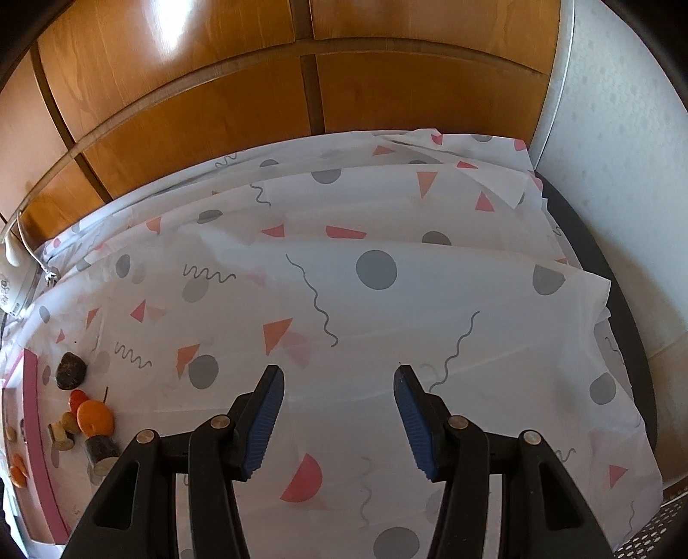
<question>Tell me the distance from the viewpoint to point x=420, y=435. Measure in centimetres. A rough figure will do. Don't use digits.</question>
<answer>seven centimetres</answer>
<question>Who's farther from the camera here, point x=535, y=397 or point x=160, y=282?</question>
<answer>point x=160, y=282</answer>
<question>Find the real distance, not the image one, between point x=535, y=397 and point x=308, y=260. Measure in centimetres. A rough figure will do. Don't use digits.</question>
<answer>twenty-two centimetres</answer>
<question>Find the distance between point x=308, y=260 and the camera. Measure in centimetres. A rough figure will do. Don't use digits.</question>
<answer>twenty-one centimetres</answer>
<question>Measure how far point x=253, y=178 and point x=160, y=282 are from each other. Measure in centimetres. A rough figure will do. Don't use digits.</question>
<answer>seventeen centimetres</answer>
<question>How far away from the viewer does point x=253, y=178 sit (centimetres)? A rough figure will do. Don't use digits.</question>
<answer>twenty-nine centimetres</answer>
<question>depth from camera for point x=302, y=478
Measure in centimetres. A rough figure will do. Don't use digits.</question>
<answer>fifteen centimetres</answer>
